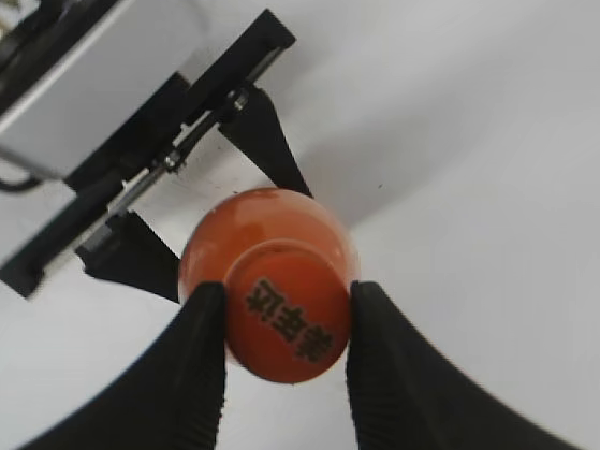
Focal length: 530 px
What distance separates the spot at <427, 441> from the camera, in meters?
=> approximately 0.065 m
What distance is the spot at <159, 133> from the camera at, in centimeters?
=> approximately 19.8 cm
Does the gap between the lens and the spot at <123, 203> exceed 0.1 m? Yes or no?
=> yes
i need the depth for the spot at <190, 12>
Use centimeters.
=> approximately 14.5 cm
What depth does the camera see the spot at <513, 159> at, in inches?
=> approximately 14.5 in
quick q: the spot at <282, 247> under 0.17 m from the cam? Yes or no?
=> yes
